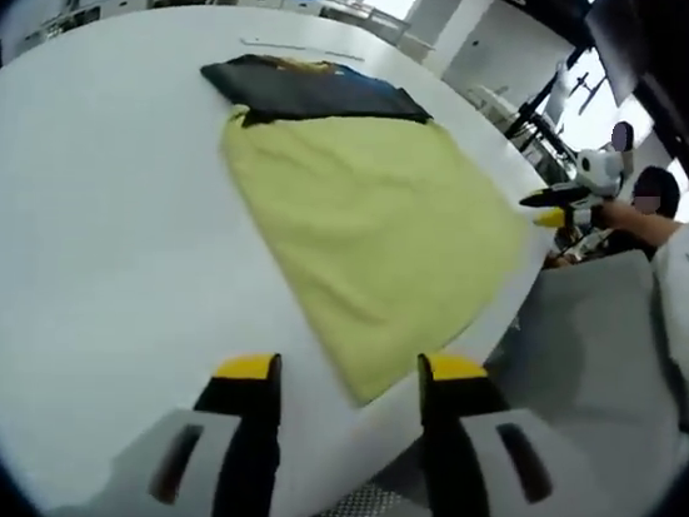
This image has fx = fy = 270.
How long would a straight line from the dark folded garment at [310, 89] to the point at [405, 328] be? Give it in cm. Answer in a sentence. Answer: Between the dark folded garment at [310, 89] and the point at [405, 328], the distance is 29.5 centimeters.
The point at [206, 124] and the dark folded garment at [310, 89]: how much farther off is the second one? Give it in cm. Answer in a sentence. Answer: The dark folded garment at [310, 89] sits deeper in the scene than the point at [206, 124], by 8.7 centimeters.
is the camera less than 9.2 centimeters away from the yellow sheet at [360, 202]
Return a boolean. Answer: False
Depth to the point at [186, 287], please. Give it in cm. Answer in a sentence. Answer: The estimated depth of the point at [186, 287] from the camera is 12.7 centimeters.
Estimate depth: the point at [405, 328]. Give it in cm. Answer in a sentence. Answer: The photo places the point at [405, 328] at a depth of 16.9 centimeters.
